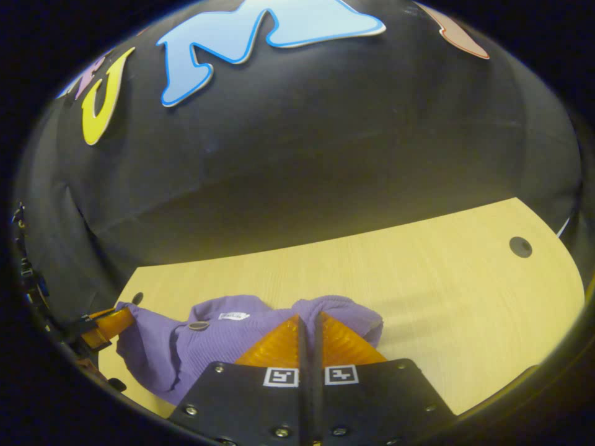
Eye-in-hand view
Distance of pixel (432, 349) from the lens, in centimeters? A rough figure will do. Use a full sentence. Pixel (432, 349) is at a depth of 14 centimeters.
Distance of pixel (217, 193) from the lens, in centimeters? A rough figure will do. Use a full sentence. Pixel (217, 193) is at a depth of 32 centimeters.
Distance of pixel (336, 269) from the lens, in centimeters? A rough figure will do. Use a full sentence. Pixel (336, 269) is at a depth of 30 centimeters.
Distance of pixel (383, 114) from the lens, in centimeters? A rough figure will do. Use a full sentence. Pixel (383, 114) is at a depth of 21 centimeters.
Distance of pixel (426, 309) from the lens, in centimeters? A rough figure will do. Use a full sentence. Pixel (426, 309) is at a depth of 19 centimeters.
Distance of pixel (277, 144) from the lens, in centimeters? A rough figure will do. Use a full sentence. Pixel (277, 144) is at a depth of 26 centimeters.
